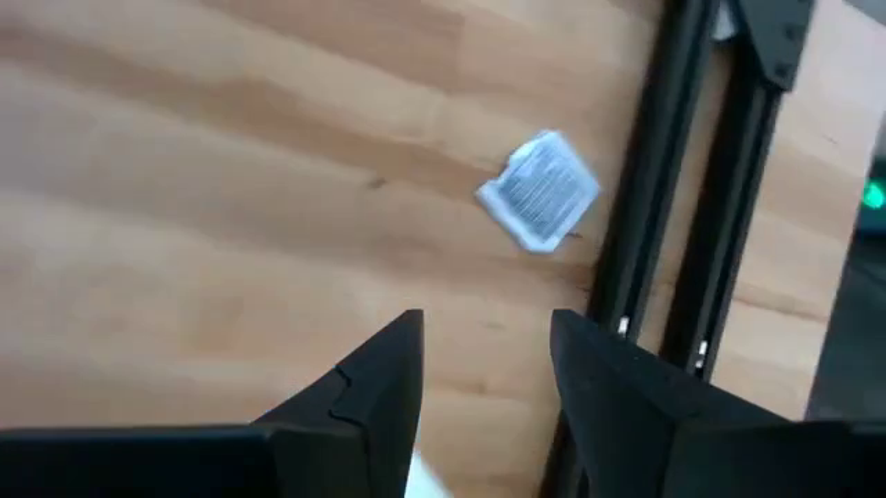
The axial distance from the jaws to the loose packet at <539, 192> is 0.13 m.
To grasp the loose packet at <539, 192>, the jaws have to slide right.
